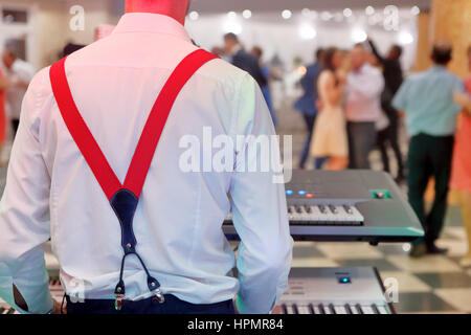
Taking depth into account, what's the distance between the red suspenders seen at [139, 158] and the dark trousers seen at [148, 306]? -> Around 0.33 m.
Estimate how far from the lens the spot at [211, 174] is. -> I'd estimate 1.97 m.
Is the dark trousers seen at [148, 306] more than 0.9 m from where the picture was taken? Answer yes or no. -> yes
Looking at this photo, what's the depth of the spot at [211, 163]? -> 1.97 m, roughly.
Checking: how far is the electronic keyboard seen at [346, 207] from my camera right now? -> Around 2.59 m.
Quick one: depth of the red suspenders? -> That's 1.92 m.
Find the depth of the spot at [279, 210]. -> I'd estimate 2.02 m.
